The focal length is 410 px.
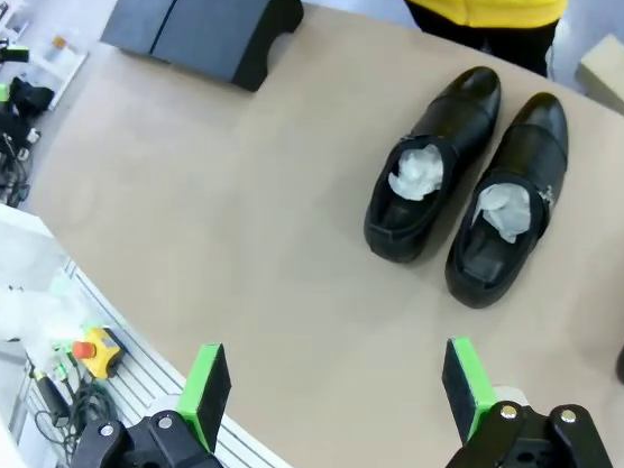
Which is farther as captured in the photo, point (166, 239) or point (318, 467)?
point (166, 239)

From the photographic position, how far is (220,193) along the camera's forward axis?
57.9cm

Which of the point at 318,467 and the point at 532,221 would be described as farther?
the point at 318,467

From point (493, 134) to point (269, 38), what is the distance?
1.151 feet

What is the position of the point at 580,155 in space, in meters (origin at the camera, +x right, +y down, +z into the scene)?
(0.325, -0.096, 0.413)

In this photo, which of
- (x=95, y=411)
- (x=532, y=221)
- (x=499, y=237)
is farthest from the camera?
(x=95, y=411)

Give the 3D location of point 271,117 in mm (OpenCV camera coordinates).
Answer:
(-61, -171, 579)

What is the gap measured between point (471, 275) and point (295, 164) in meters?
0.289

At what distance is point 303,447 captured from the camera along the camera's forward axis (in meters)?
0.454

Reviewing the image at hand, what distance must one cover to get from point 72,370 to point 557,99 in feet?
3.208

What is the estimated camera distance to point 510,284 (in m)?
0.364

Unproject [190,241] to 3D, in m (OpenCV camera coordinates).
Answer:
(-0.178, 0.011, 0.579)

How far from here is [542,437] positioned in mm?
83

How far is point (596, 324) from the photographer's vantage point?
36.8 cm

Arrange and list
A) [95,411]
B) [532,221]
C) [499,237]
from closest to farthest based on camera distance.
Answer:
[532,221], [499,237], [95,411]

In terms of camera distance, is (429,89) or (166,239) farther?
(166,239)

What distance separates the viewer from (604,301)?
37.1cm

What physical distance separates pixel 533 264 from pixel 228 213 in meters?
0.403

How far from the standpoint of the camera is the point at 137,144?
0.671 m

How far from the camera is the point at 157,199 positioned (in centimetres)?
62.2

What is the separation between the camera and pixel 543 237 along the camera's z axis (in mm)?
413

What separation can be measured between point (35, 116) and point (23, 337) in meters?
2.615

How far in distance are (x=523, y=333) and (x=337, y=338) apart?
0.216 m
